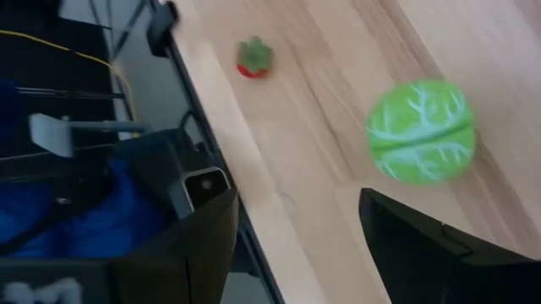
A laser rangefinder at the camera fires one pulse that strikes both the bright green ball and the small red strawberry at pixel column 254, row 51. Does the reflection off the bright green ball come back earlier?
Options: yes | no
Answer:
yes
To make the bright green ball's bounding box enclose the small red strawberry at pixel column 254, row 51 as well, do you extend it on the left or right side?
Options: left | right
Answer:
left
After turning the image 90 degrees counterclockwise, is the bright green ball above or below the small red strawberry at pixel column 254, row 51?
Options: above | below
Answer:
above
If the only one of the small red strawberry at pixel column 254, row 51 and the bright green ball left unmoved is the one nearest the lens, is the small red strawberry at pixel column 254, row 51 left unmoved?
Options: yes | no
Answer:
no
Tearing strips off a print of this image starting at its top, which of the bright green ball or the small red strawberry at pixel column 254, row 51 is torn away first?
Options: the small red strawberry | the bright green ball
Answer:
the small red strawberry
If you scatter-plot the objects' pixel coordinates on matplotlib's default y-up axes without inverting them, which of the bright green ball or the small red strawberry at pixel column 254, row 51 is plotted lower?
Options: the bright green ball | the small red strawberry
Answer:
the small red strawberry
